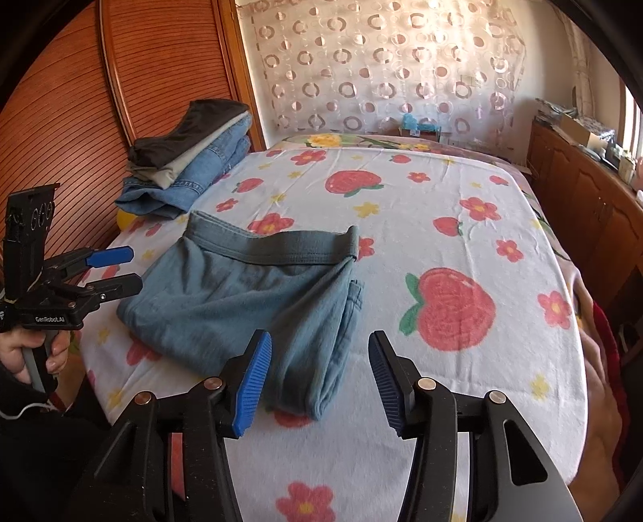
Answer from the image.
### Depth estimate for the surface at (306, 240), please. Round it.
about 23 centimeters

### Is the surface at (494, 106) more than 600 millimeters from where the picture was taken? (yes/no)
yes

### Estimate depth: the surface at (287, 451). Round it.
about 13 centimeters

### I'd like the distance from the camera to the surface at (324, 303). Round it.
about 18 centimeters

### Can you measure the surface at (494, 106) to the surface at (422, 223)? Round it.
about 194 centimeters

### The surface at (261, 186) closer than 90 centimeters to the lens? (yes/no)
yes

